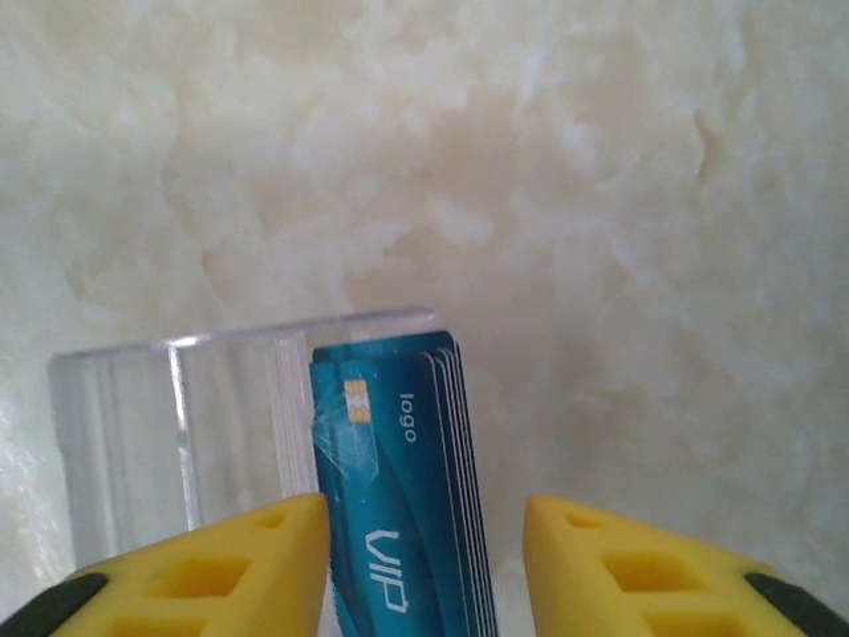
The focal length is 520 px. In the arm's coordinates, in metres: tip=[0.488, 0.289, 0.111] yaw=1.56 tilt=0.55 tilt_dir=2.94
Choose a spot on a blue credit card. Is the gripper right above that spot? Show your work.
Blue credit card: at (390, 430)
Spot straight below the gripper: (411, 484)
Offset right in the image ≈ -0.004 m
Offset up in the image ≈ 0.013 m
Image right, in the arm's axes = (cos(yaw), sin(yaw)) = (cos(1.56), sin(1.56)) = (0.011, 1.000)
Image up, in the arm's axes = (-sin(yaw), cos(yaw)) = (-1.000, 0.011)
Move = offset right · image right + offset up · image up = -0.004 · (0.011, 1.000) + 0.013 · (-1.000, 0.011) = (-0.013, -0.004) m
New position = tip + move = (0.488, 0.289) + (-0.013, -0.004) = (0.475, 0.285) m
Distance to move = √((-0.013)² + (-0.004)²) = 0.014 m
Lined up (within 0.02 m)? 0.014 < 0.02, so yes
